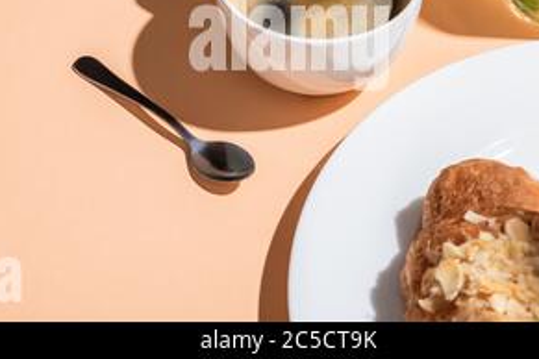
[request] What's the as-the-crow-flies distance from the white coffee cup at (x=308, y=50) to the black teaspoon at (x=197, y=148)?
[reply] About 70mm
